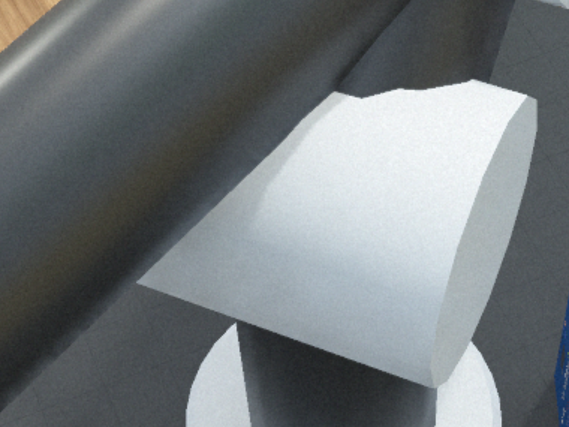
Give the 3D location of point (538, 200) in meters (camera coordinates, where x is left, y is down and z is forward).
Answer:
(-0.123, -0.007, 0.766)

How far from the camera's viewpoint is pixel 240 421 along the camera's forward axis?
665 millimetres

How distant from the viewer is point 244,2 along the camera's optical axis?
0.46 m

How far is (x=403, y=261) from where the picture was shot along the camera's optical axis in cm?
48.0

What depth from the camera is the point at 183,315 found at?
739 mm

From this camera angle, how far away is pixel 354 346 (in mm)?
509

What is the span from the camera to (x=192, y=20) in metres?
0.45

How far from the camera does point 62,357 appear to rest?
729 millimetres

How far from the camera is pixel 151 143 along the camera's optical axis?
1.464ft

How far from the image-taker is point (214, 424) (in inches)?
26.17
